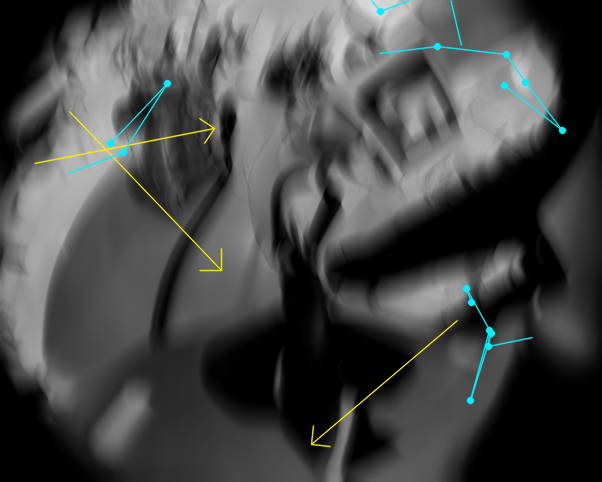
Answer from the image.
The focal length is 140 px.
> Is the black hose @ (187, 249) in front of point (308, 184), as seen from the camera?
Yes
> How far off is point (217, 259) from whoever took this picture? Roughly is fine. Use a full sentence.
Point (217, 259) appears at a camera distance of 44 cm.
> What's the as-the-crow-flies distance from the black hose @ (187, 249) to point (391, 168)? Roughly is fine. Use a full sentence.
The black hose @ (187, 249) and point (391, 168) are 56 cm apart.
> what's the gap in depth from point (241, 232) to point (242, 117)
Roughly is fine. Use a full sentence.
Taking point (241, 232) as the reference, point (242, 117) is farther away by 48 cm.
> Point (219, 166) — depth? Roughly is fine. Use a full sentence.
Point (219, 166) is at a depth of 54 cm.
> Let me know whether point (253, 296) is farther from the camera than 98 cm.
No
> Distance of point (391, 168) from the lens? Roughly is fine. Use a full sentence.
Point (391, 168) sits 8 cm from the camera.
